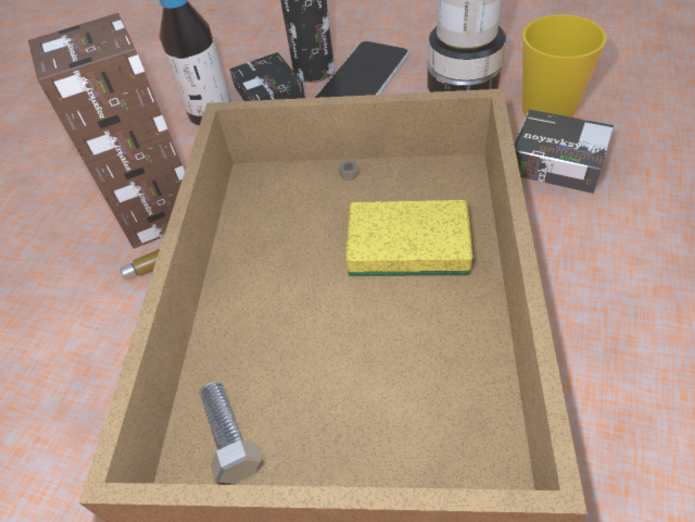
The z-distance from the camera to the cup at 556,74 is 60 centimetres.
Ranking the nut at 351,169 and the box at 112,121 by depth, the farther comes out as the nut.
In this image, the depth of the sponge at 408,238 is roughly 53 centimetres.
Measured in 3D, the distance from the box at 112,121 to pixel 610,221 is 46 centimetres.
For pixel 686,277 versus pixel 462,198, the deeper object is pixel 462,198.
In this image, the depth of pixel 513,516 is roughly 34 centimetres.
